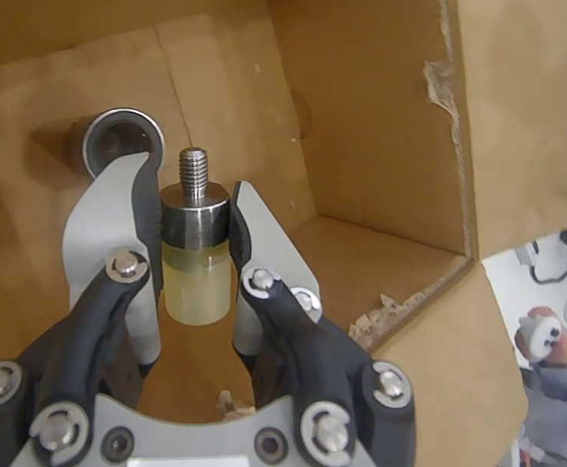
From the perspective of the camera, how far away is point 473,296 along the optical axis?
0.28 meters

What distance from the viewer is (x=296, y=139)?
36.8cm

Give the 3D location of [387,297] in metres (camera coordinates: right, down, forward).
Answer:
(0.067, 0.041, 0.266)

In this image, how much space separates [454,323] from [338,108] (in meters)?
0.18

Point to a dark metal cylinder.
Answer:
[119, 143]

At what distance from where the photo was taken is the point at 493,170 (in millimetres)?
265

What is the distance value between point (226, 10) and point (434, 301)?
0.27 meters

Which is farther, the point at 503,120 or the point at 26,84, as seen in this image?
the point at 503,120

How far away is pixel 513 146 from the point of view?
0.26m

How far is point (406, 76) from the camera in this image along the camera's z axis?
25.5cm

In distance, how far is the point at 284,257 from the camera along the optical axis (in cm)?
10.4

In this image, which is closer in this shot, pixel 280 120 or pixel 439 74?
pixel 439 74

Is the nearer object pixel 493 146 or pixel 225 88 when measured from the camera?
pixel 493 146

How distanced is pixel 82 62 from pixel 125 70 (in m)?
0.03

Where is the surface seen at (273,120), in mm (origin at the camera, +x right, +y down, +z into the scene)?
(-8, -108, 346)

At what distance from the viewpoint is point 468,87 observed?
0.772ft

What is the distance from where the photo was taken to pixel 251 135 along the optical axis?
1.094ft

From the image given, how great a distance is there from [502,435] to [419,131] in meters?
0.22
